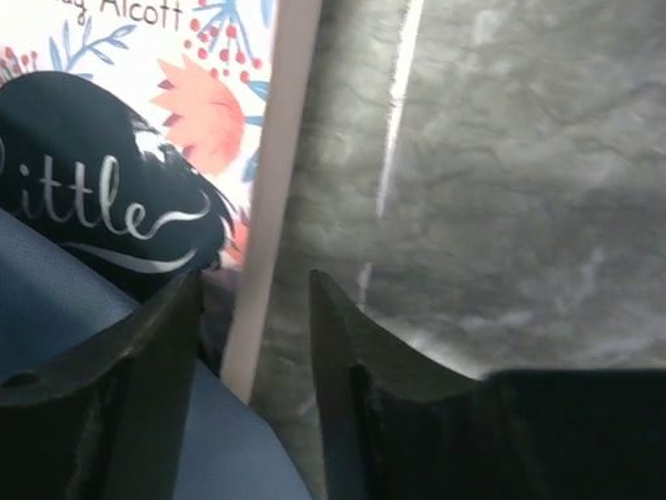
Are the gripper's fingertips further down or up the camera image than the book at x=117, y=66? down
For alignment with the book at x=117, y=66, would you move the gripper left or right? left
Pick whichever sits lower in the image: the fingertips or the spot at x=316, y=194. the fingertips
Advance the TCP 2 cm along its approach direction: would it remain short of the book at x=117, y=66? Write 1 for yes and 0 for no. 1
